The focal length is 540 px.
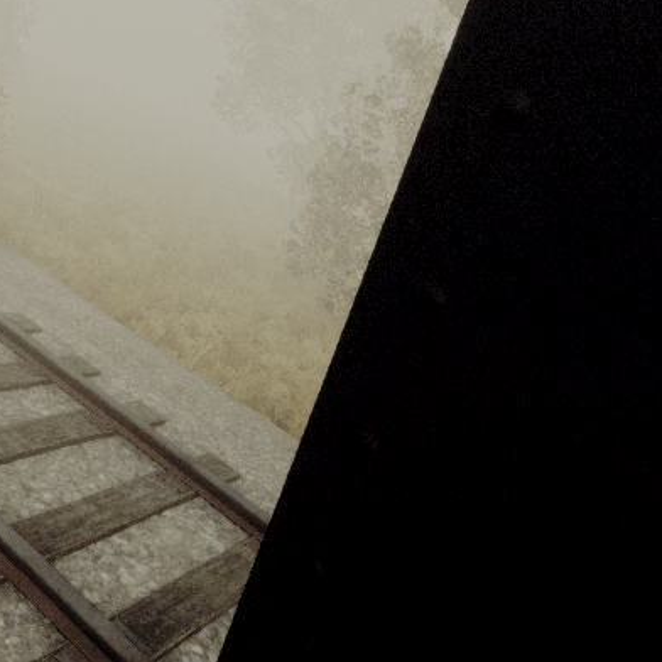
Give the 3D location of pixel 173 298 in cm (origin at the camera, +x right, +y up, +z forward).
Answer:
(-268, 50, 986)

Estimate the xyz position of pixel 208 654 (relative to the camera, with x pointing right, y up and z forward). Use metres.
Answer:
(-0.78, -2.07, 3.34)

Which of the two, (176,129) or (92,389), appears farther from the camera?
(176,129)

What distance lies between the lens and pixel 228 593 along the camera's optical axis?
149 inches

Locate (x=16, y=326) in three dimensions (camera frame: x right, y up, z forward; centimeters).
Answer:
(-324, -1, 609)

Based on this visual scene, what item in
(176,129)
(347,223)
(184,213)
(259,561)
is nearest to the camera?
(259,561)

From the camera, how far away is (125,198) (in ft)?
50.3

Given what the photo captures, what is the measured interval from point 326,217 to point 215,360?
6.75 m

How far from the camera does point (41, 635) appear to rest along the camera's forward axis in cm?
317

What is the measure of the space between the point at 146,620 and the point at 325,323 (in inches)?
352

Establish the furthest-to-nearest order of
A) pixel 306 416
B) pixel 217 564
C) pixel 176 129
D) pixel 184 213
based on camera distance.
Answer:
pixel 176 129
pixel 184 213
pixel 306 416
pixel 217 564

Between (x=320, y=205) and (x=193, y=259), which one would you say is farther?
(x=320, y=205)

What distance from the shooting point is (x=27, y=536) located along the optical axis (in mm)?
3752

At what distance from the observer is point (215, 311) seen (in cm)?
1086

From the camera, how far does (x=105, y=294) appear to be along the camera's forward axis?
888cm

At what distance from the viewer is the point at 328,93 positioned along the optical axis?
2552 centimetres

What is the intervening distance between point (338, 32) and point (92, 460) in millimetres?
25618

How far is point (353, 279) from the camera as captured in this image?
11801mm

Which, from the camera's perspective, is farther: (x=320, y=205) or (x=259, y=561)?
(x=320, y=205)

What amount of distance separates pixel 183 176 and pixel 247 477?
2039cm

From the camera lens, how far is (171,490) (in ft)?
15.3

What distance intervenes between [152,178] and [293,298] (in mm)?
11414
